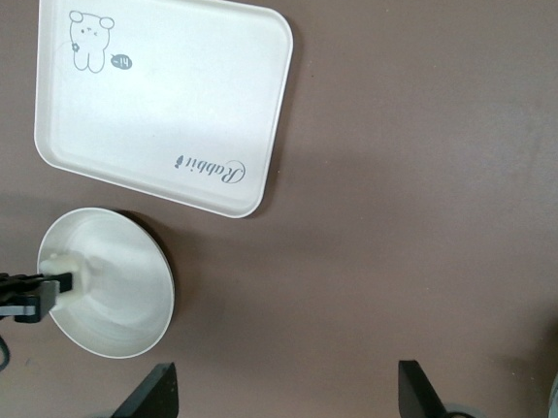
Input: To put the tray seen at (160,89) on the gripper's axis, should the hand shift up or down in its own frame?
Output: Up
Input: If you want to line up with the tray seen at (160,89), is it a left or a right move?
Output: Left
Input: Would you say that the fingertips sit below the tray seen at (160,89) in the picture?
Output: Yes
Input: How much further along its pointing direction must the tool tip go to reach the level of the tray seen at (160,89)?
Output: Around 28.6 cm
